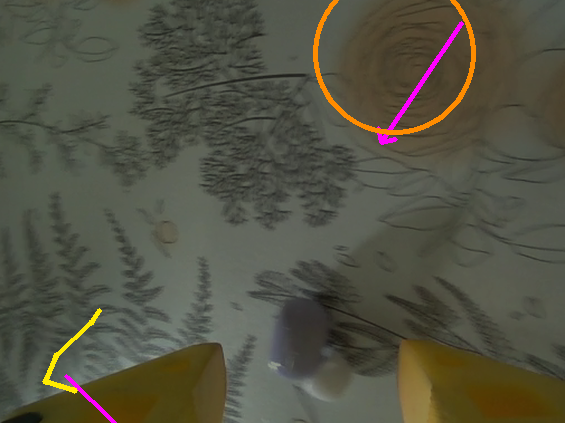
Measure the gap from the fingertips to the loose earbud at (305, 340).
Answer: 1.8 cm
